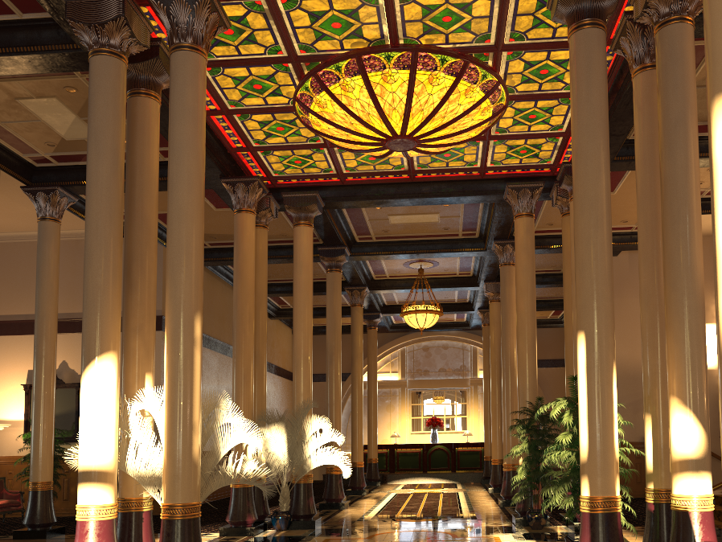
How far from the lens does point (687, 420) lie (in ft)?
19.7

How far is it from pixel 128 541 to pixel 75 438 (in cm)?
889

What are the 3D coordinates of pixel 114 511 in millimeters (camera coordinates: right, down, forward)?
(-2345, 2307, 6605)

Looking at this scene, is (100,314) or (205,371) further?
(205,371)

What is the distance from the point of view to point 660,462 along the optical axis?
6.69 meters

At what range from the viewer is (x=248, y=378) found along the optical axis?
37.8ft

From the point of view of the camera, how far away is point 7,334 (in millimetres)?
16062

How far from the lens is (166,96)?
383 inches

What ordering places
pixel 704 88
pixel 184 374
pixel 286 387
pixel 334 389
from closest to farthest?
1. pixel 184 374
2. pixel 704 88
3. pixel 334 389
4. pixel 286 387

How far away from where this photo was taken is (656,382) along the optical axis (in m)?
6.90

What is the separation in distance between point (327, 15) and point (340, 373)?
889 centimetres

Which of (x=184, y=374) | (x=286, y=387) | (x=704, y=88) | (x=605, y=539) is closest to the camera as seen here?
(x=605, y=539)

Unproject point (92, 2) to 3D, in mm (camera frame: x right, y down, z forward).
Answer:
(-2627, -2553, 7540)

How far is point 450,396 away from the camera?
90.9ft

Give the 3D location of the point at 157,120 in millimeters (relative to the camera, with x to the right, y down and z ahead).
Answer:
(-2290, -1649, 8431)

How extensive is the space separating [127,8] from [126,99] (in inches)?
44.9

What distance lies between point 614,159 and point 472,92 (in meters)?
3.44

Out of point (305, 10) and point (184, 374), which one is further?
point (305, 10)

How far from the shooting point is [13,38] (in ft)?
28.5

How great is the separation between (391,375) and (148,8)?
21.4m

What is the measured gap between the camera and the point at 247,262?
11969 millimetres

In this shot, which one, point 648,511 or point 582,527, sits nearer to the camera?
point 582,527

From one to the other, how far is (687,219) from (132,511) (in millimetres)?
6222
